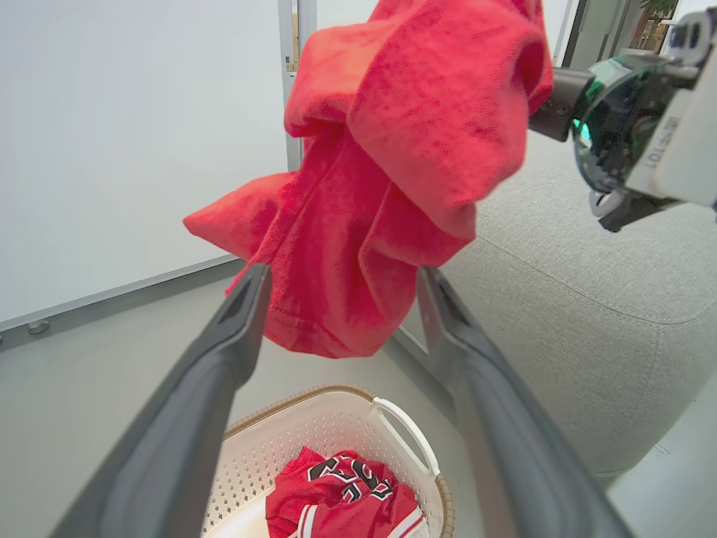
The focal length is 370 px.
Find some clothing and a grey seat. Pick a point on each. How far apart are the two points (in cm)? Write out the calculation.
Clothing: at (340, 498), depth ≈ 42.9 cm
Grey seat: at (612, 312), depth ≈ 37.1 cm
Offset in the image plane ≈ 36.3 cm
Depth offset = 42.9 - 37.1 = 5.8 cm
Distance = sqrt(offset in the image plane^2 + depth offset^2) = sqrt(36.3^2 + 5.8^2) = 36.8 cm
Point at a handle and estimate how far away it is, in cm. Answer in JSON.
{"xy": [383, 406], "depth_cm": 44.8}
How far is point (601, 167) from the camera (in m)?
0.121
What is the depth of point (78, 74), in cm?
57.0
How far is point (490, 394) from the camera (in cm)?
6.8
